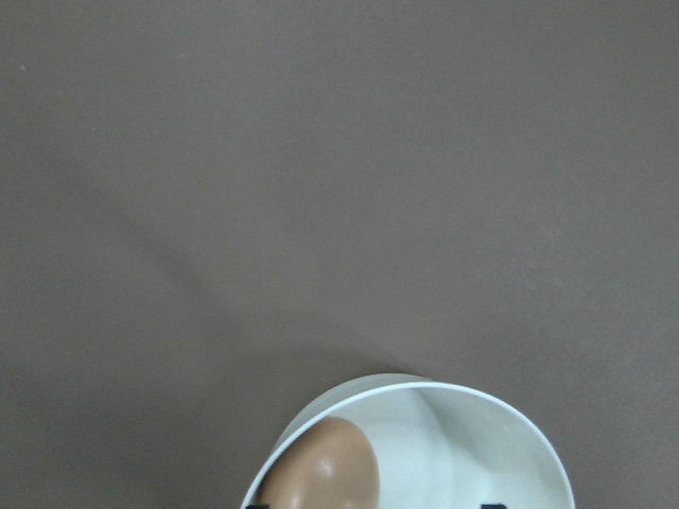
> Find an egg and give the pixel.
<328, 468>
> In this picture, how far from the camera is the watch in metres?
I don't see the watch anywhere in the frame.
